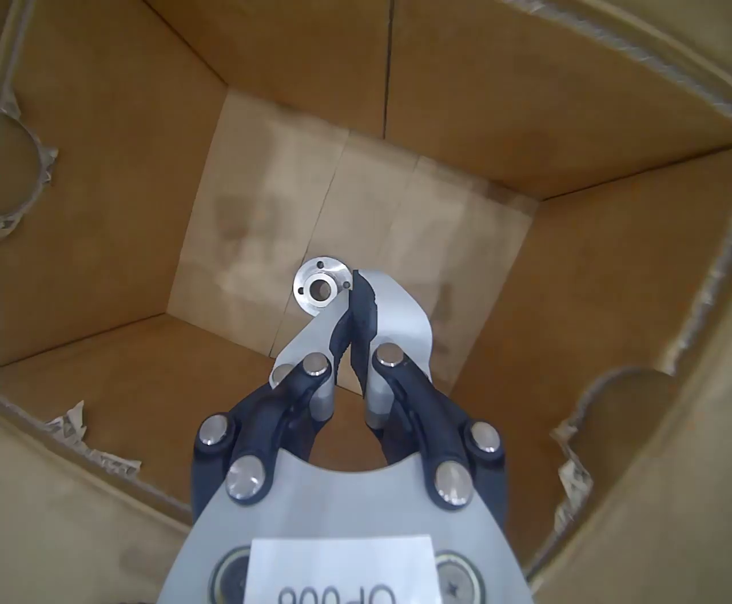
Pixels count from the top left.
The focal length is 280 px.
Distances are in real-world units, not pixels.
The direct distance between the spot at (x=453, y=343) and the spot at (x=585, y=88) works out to 198 mm.
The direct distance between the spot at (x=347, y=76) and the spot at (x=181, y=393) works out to 227 mm.
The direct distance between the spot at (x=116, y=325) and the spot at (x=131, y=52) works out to 193 mm.
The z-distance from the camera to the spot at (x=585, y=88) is 92 mm.
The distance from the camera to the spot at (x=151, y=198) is 210 mm.
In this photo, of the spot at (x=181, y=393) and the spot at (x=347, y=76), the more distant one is the spot at (x=181, y=393).
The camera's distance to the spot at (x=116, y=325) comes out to 218 mm.
